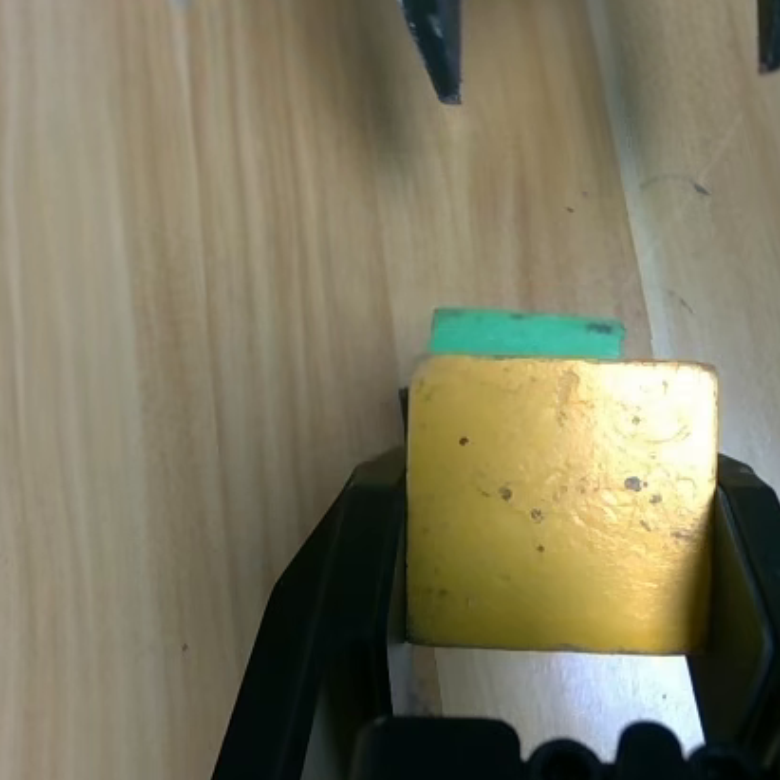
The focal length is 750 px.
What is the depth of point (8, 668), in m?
0.214
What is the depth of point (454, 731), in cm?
6.3
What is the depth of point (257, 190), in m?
0.244
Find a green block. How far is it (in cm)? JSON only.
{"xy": [464, 331], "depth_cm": 14.7}
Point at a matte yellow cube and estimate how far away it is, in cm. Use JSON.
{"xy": [560, 477], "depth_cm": 9.9}
